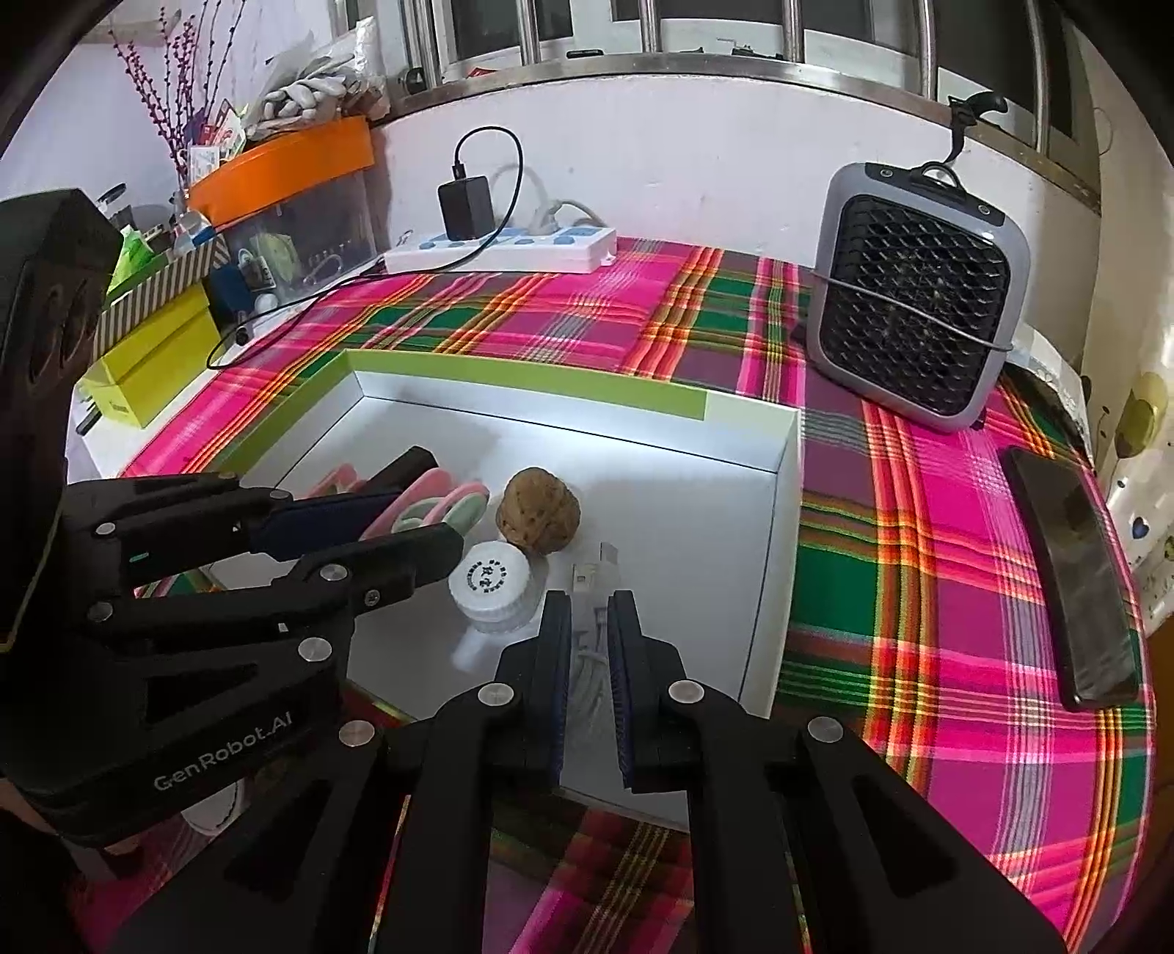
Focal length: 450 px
**If the robot must leave behind whichever item appears nearer the bottom of the photo, which of the white cap at x=495, y=588 or the grey fan heater does it take?**
the grey fan heater

**Spin the picture a full turn in its own plane. Which side of the white cap at x=495, y=588 is the grey fan heater on then, left or right?**
right

**After spinning the image half a turn, is the grey fan heater on the right-hand side?**
no

